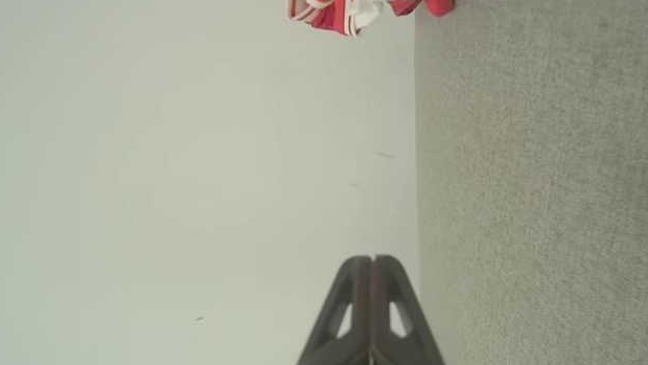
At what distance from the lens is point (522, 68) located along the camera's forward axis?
0.601 ft

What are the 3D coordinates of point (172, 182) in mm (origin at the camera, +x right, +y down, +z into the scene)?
(-152, 2, 548)

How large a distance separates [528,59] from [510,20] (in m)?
0.021

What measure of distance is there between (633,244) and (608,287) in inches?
0.64

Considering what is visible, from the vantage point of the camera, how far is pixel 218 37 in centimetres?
51.8

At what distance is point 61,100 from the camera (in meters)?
0.524

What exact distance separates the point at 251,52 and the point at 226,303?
0.881 ft

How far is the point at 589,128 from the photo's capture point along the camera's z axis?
0.145 m

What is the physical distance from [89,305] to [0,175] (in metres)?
0.155

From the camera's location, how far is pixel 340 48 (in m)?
0.527

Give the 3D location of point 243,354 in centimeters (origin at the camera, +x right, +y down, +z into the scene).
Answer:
(-9.7, 20.2, 60.0)

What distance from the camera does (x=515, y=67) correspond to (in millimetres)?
188

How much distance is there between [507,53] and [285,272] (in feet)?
1.405

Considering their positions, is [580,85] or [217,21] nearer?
[580,85]

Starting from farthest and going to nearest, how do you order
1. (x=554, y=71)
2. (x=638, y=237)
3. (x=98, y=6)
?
1. (x=98, y=6)
2. (x=554, y=71)
3. (x=638, y=237)

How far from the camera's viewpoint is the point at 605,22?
5.44 inches

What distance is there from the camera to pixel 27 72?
51.7cm

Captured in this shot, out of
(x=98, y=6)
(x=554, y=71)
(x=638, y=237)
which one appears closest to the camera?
(x=638, y=237)

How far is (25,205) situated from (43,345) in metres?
0.161

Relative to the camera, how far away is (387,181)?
22.14 inches

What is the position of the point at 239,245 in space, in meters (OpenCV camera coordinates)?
(-0.091, 0.069, 0.568)

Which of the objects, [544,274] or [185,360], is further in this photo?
[185,360]

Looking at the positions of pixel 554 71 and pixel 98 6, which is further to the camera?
pixel 98 6
